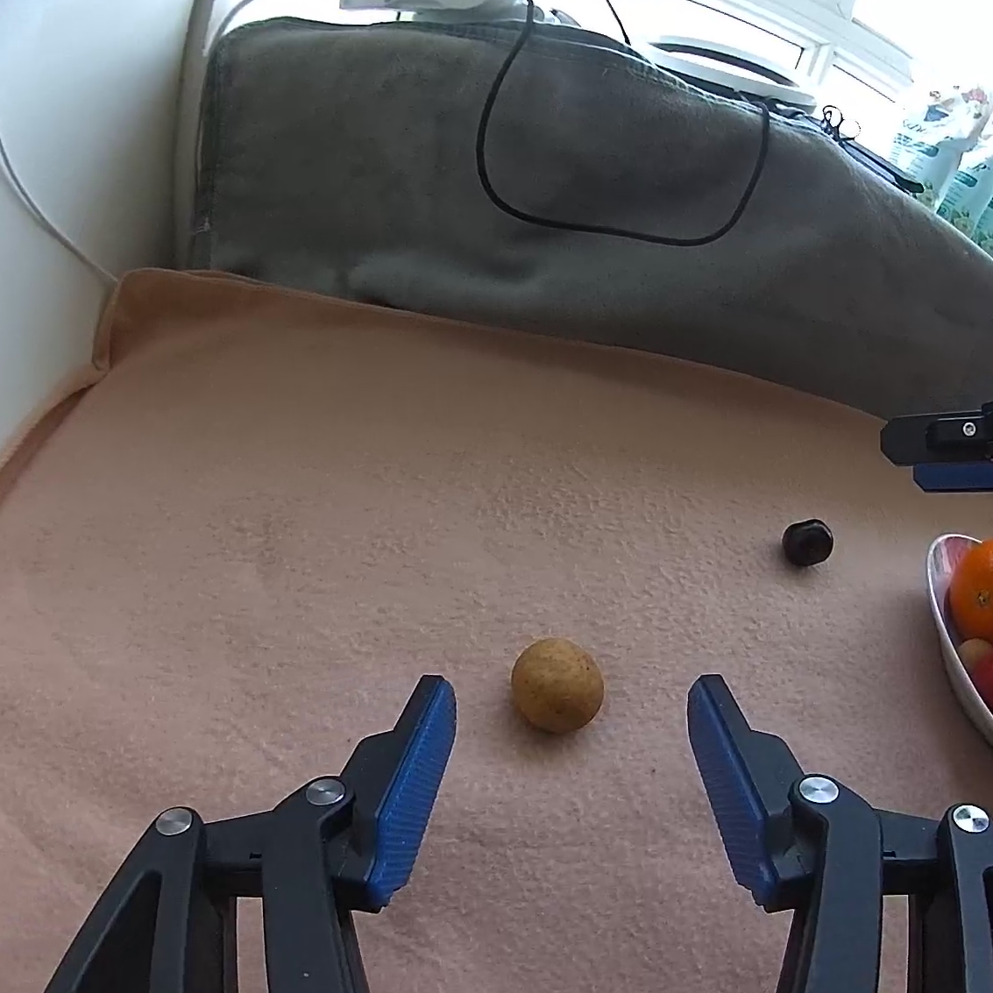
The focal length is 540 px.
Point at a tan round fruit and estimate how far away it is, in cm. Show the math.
Location: (557, 686)
Edges: (521, 652), (590, 721)
Size in the image = √((590 − 521)² + (721 − 652)²) = 98 px
Actual size ≈ 2.9 cm
Distance from the camera = focal length × actual size ÷ size in the image = 540 × 2.9 ÷ 98 = 16.0 cm
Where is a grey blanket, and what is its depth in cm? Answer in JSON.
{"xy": [584, 159], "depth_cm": 23.8}
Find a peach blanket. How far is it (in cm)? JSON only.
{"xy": [321, 509], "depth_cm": 19.4}
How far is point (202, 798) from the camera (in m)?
0.110
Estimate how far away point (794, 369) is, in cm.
34.1
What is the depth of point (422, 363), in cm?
28.0
